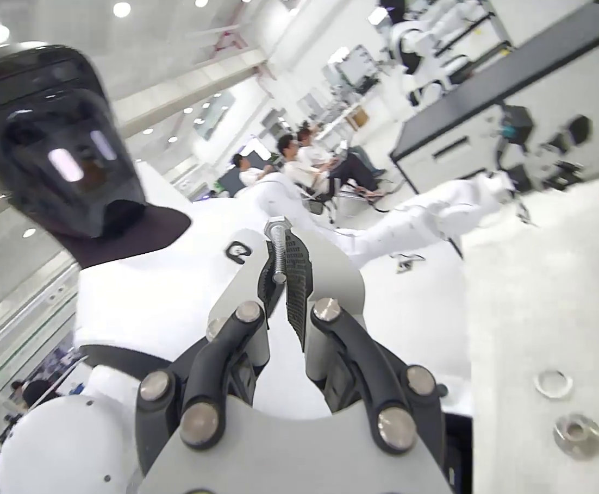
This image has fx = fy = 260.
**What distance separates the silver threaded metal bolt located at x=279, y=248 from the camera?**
5.1 in or so.

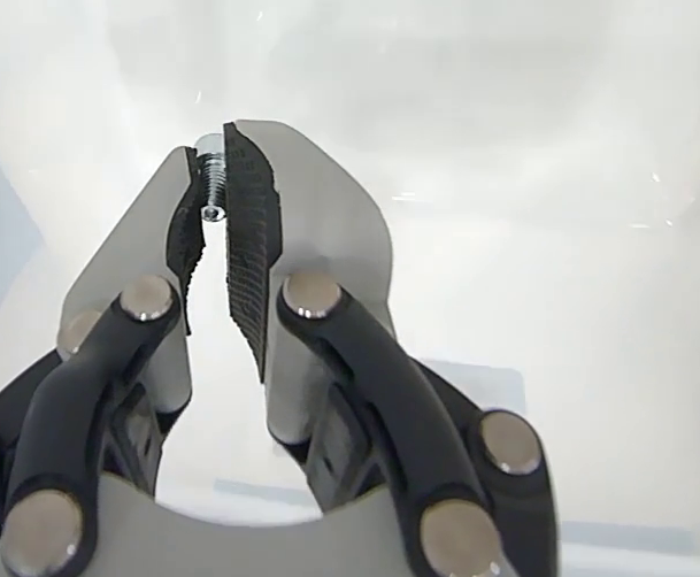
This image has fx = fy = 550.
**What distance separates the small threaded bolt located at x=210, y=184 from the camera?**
4.7 in or so.

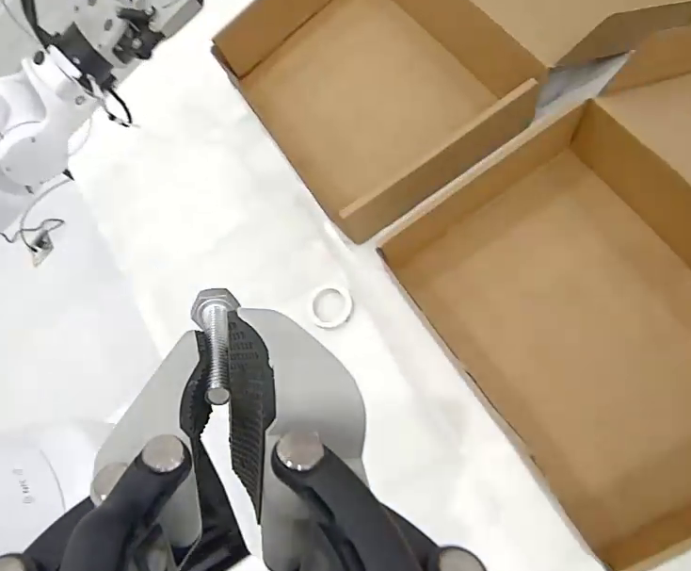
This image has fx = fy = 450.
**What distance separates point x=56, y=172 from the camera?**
18.5 in or so.

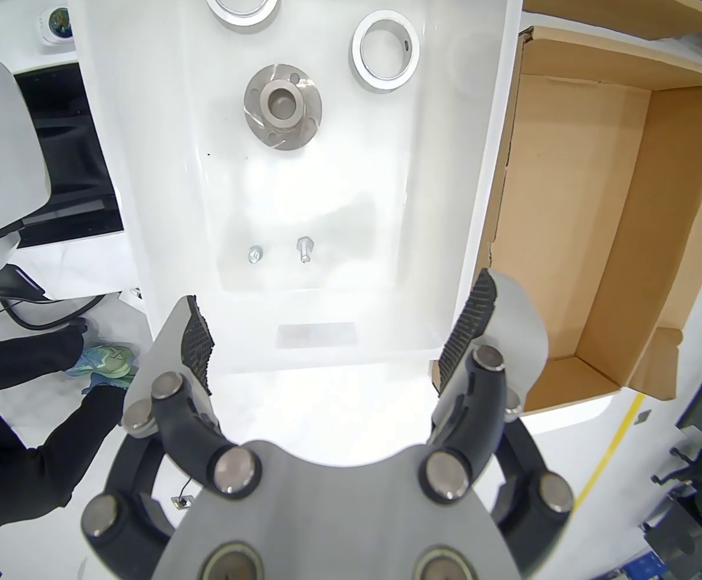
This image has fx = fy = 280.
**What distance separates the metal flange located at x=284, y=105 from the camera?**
7.3 in or so.

